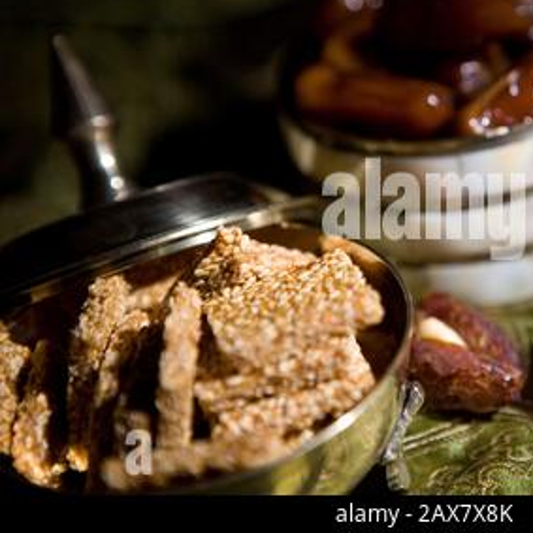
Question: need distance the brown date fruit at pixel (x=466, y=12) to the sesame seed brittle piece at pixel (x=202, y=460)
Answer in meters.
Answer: 0.161 meters

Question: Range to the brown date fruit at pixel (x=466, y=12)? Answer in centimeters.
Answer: 43.4 centimeters

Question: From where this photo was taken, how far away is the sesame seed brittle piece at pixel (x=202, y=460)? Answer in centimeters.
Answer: 34.2 centimeters

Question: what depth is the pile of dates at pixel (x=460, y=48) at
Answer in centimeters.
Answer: 43.8 centimeters

